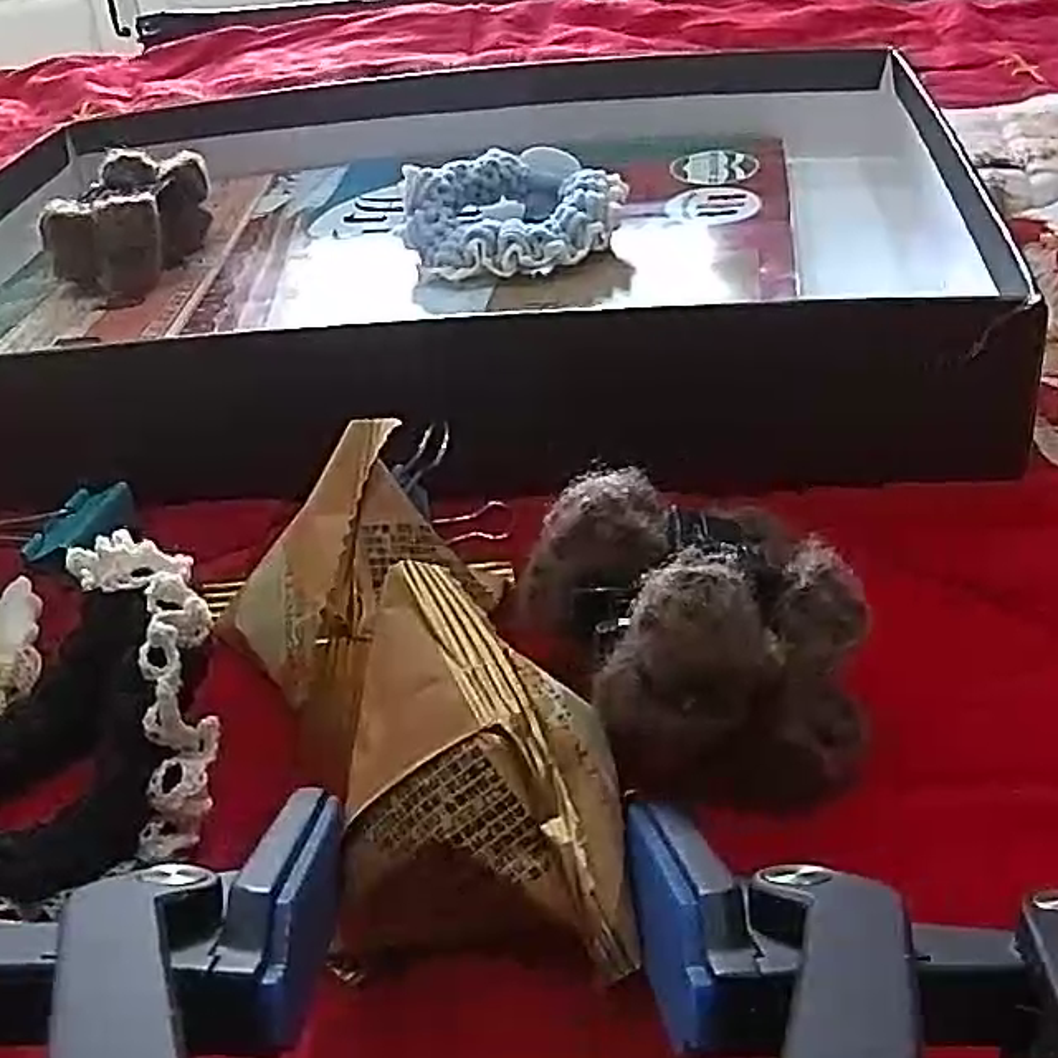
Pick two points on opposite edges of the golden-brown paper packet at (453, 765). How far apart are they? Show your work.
Physical size ≈ 3.1 cm
Endpoints: (351, 757), (616, 779)
Size in the image = √((616 − 351)² + (779 − 757)²) = 266 px
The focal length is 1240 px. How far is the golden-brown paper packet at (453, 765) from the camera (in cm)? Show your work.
Distance from the camera = focal length × physical size / size in the image = 1240 × 3.1 / 266 = 14.5 cm
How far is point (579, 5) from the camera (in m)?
0.625
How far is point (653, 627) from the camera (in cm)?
17.1
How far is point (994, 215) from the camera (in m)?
0.255
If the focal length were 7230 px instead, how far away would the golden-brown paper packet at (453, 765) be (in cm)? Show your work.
Distance from the camera = focal length × physical size / size in the image = 7230 × 3.1 / 266 = 84.3 cm
